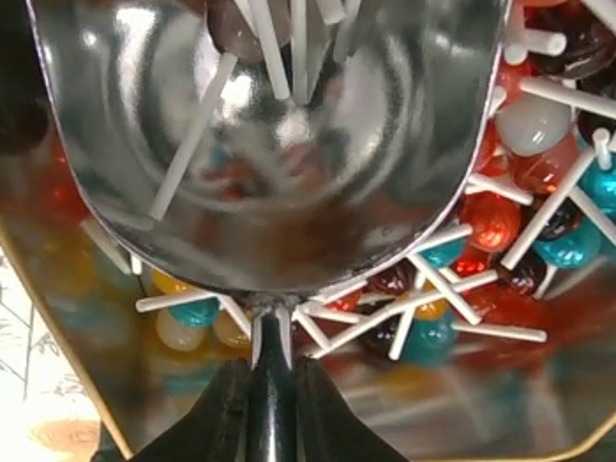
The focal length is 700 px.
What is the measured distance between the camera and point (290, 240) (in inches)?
4.46

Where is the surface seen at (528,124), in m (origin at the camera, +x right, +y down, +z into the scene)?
(0.036, -0.018, 0.118)

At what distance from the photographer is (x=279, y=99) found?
0.358 ft

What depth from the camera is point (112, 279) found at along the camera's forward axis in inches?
5.39

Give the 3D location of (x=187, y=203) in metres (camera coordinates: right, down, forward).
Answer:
(-0.019, -0.004, 0.111)

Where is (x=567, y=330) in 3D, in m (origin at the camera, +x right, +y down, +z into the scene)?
(0.065, 0.025, 0.175)

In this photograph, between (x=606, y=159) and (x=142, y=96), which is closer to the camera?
(x=142, y=96)

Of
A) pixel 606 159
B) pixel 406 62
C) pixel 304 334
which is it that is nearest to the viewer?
pixel 406 62

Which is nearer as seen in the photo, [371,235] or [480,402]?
[371,235]

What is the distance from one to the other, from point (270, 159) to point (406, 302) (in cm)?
6.4

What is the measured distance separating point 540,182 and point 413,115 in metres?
0.041

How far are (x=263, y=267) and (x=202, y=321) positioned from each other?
0.056 meters

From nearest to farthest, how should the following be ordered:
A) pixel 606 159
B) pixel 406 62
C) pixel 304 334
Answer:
pixel 406 62
pixel 606 159
pixel 304 334

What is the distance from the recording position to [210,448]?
9.0 centimetres

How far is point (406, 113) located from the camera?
105 millimetres

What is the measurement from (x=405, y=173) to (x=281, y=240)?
0.022 metres

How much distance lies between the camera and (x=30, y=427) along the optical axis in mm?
273

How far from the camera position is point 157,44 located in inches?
4.00

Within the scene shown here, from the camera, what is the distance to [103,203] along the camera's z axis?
10.4 cm

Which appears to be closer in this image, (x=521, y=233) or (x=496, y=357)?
(x=521, y=233)

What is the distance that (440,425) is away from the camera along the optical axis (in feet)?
0.586
